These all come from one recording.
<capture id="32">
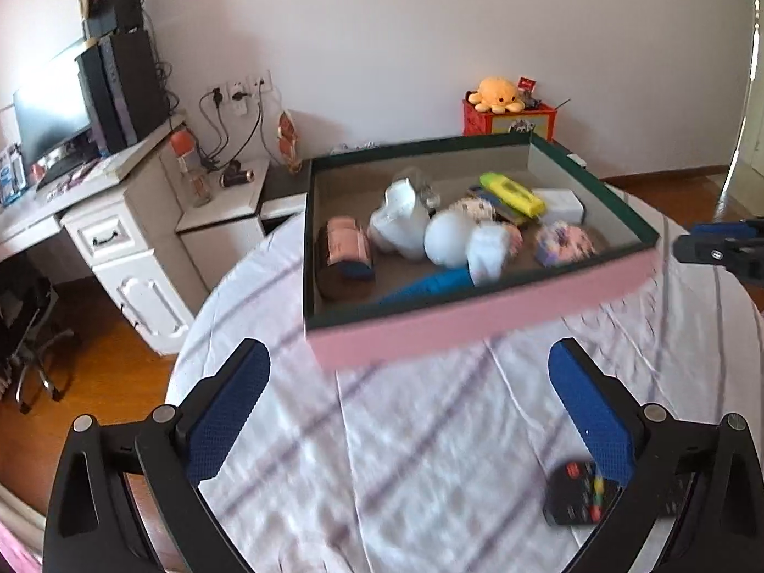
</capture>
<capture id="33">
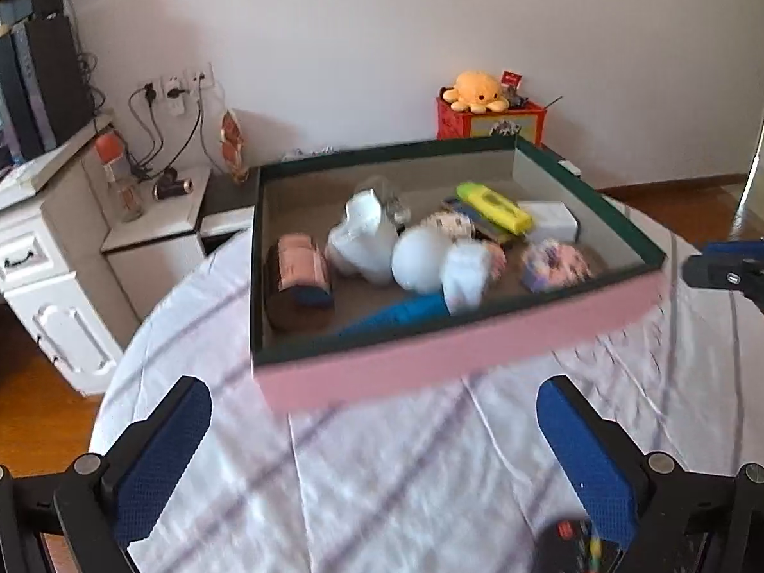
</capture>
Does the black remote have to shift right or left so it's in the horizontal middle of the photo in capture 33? left
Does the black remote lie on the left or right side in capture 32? right
